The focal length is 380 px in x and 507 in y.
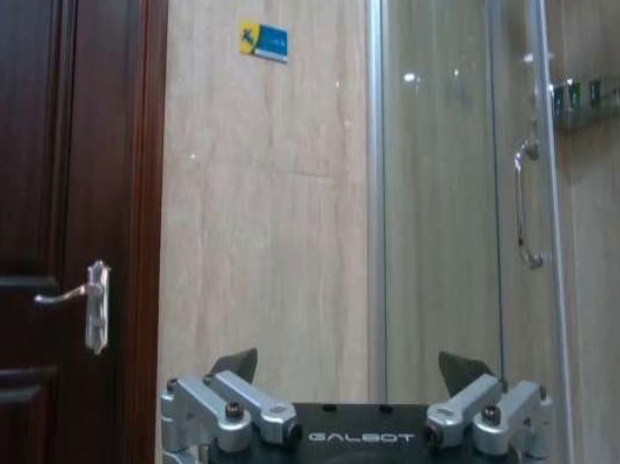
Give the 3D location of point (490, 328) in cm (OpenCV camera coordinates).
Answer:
(32.5, 13.0, 67.3)

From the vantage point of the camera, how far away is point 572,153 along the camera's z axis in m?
1.369

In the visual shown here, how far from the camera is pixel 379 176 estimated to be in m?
0.998

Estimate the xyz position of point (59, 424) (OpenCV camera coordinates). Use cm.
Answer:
(-51.6, 29.9, 81.5)

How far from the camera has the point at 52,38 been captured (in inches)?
34.04

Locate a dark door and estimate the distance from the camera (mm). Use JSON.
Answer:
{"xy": [19, 243], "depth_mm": 815}

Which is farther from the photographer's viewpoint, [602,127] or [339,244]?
[602,127]

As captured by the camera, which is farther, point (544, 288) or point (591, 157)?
point (591, 157)

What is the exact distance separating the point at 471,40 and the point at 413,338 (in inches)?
19.52

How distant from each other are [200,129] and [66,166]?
0.951 ft

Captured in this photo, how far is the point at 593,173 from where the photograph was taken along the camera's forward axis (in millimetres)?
1297

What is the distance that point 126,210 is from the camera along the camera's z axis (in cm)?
81.5

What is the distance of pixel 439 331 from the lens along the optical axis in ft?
2.601

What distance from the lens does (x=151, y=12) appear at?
83.9 centimetres

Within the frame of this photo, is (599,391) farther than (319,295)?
Yes

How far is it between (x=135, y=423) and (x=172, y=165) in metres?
0.401

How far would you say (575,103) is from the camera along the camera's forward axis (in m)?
1.278

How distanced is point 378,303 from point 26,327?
2.512 feet
